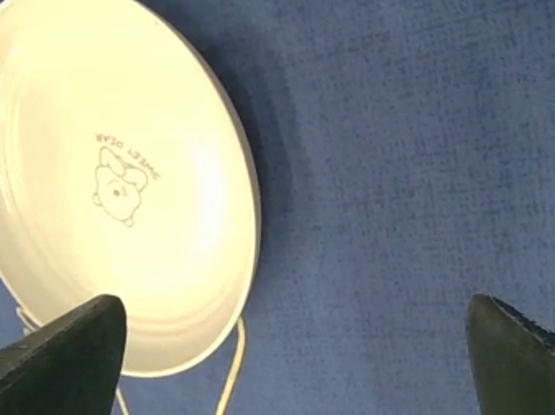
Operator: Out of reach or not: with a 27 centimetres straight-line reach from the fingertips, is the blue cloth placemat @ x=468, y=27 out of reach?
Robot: No
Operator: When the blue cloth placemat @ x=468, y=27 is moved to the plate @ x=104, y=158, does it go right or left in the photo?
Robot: Left
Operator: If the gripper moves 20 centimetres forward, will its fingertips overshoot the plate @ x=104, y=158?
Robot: Yes
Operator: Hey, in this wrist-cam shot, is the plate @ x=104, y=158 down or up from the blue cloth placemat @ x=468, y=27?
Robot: Down
